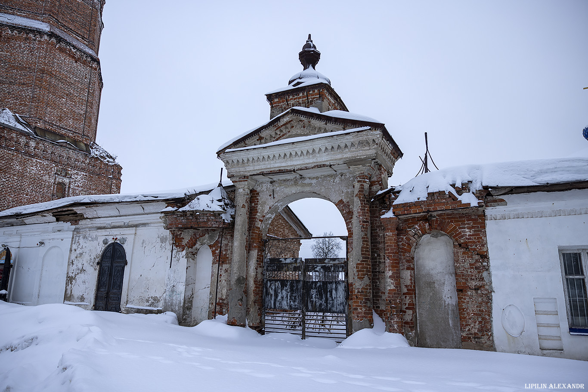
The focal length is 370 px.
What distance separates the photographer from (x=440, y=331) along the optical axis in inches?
293

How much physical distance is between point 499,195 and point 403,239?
6.64 ft

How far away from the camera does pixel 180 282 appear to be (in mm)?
10492

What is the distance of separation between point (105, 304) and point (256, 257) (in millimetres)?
5600

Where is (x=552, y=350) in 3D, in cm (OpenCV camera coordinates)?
(438, 262, 629)

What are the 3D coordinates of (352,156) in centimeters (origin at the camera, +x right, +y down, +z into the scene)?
(136, -92, 866)

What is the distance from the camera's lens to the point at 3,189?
626 inches

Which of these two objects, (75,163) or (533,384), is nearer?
(533,384)

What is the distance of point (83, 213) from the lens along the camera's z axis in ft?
42.1

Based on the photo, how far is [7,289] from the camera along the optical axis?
1395 cm

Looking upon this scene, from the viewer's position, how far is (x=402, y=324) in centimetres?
754

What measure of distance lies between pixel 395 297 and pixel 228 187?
5550 mm

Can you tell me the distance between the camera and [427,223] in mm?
7738

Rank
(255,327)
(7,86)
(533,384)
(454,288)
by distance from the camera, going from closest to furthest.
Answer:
(533,384) < (454,288) < (255,327) < (7,86)

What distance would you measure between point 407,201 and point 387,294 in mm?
1985

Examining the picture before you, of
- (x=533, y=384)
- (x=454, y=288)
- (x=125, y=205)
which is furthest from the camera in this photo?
(x=125, y=205)

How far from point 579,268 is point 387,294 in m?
3.37

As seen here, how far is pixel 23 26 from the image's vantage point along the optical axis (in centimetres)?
1805

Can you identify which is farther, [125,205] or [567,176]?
[125,205]

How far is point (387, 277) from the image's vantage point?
7.79 m

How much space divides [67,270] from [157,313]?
450 cm

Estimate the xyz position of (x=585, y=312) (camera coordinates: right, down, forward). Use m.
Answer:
(4.91, 1.96, 6.25)

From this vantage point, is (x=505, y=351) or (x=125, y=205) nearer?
(x=505, y=351)
